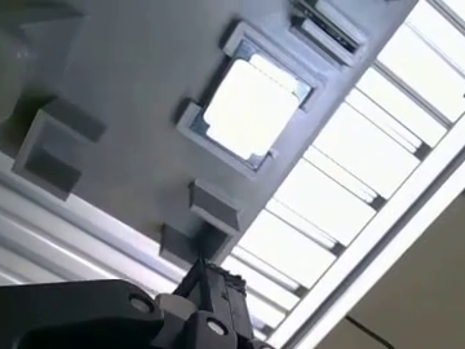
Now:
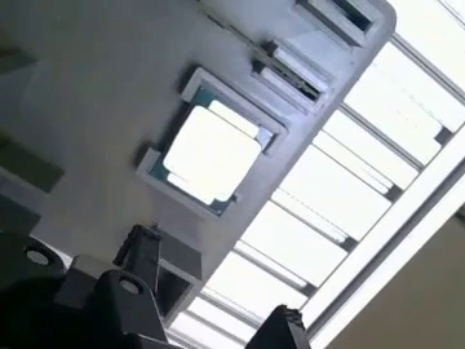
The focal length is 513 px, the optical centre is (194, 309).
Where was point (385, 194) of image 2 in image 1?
[414, 153]
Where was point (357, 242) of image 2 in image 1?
[385, 200]
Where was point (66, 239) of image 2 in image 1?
[106, 198]
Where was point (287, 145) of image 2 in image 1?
[322, 101]
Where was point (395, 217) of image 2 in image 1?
[422, 178]
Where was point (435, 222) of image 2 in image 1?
[462, 180]
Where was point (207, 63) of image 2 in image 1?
[249, 17]
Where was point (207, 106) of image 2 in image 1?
[248, 60]
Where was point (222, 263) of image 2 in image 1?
[256, 219]
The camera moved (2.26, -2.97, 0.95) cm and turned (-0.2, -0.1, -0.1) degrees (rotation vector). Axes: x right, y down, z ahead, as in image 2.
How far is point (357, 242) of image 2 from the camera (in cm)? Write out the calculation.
Same point in image 1: (385, 200)
Lens distortion: small
Corrected for the turn = (385, 200) rotated by (0.2, 0.1, 0.1) degrees = (386, 198)
Shift in y = 198 - 242 = -44 px
Pixels from centre = 198 - 309 = -111 px
Depth = (focal length * move down - pixels from centre * move ahead) / shift = (513 * (-2.97) - (-111) * 0.95) / (-44) = (-1523.61 - (-105.45)) / (-44) = -1418.16 / (-44) = 32.2 cm
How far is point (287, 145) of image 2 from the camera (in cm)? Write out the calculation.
Same point in image 1: (322, 101)
Lens distortion: small
Corrected for the turn = (322, 101) rotated by (0.2, 0.1, 0.1) degrees = (323, 99)
Shift in y = 99 - 145 = -46 px
Pixels from centre = 99 - 309 = -210 px
Depth = (focal length * move down - pixels from centre * move ahead) / shift = (513 * (-2.97) - (-210) * 0.95) / (-46) = (-1523.61 - (-199.5)) / (-46) = -1324.11 / (-46) = 28.8 cm
